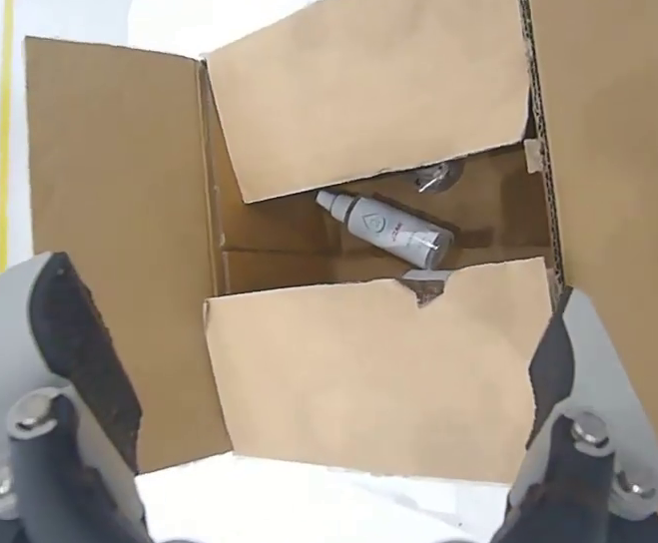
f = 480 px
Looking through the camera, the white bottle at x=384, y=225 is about 418 mm away.
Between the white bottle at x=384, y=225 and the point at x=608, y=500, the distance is 352 mm.
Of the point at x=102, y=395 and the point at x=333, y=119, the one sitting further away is the point at x=333, y=119.
